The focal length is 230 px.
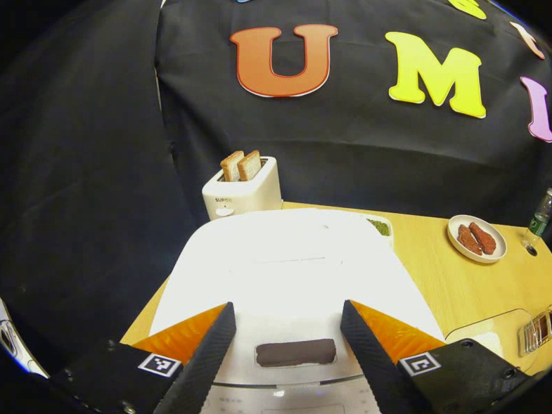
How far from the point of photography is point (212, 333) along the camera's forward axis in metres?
0.10

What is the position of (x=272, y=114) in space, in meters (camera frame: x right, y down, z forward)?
(-0.015, -0.302, 0.593)

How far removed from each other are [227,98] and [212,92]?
0.196 ft

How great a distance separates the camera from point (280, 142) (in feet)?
2.08

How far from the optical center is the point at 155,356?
0.212 feet

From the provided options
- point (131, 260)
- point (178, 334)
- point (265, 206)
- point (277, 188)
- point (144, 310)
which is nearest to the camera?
point (178, 334)

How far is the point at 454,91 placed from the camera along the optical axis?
0.41 meters

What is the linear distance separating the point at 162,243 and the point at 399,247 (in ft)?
2.52

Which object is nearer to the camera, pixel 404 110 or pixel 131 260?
pixel 404 110

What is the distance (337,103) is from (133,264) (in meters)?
0.87

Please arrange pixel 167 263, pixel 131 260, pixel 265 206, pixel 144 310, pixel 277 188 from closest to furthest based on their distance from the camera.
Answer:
pixel 144 310 → pixel 265 206 → pixel 277 188 → pixel 131 260 → pixel 167 263

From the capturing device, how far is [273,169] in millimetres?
510

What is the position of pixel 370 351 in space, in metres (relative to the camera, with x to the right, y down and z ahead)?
(0.045, 0.081, 0.082)

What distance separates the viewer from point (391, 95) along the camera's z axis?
1.592 ft

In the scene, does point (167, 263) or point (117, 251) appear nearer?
point (117, 251)

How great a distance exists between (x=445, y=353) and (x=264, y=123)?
667mm

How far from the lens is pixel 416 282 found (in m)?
0.34

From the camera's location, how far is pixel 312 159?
644 millimetres

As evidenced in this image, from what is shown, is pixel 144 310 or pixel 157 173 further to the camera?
pixel 157 173

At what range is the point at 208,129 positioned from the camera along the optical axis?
2.158 ft

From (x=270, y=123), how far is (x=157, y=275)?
2.409 ft

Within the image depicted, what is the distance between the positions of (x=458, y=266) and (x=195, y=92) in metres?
0.88

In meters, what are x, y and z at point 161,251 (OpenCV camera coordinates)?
(-0.435, 0.182, 0.751)
